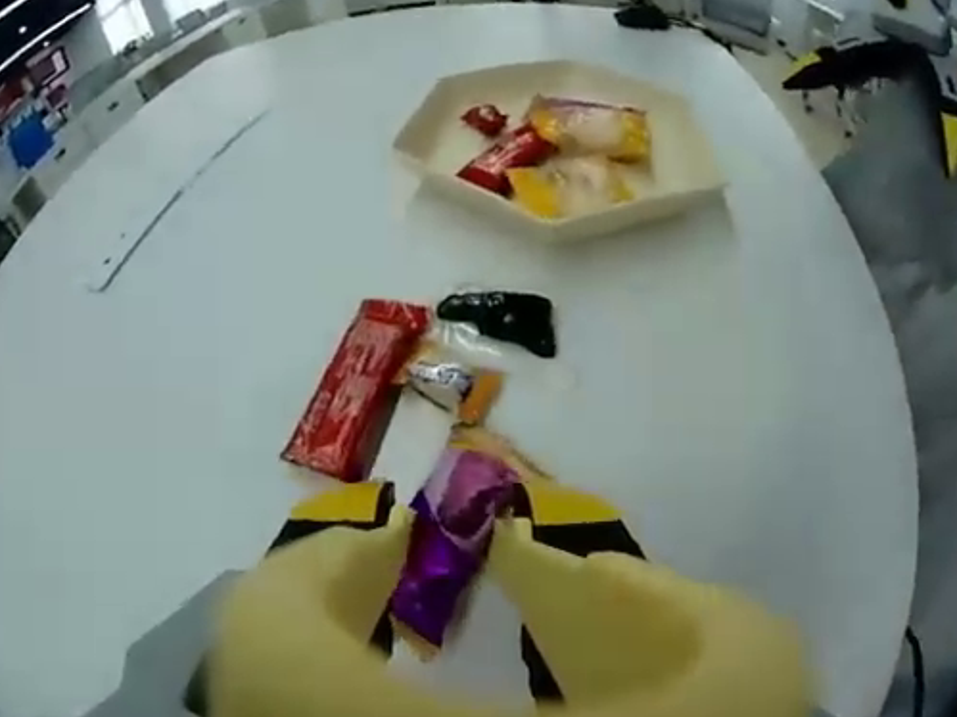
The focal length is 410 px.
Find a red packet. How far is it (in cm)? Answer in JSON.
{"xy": [338, 438], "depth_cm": 14.1}
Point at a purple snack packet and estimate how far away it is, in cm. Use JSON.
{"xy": [468, 489], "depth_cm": 11.9}
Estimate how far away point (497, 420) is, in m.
0.152
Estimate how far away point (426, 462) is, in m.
0.145
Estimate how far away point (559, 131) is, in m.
0.221
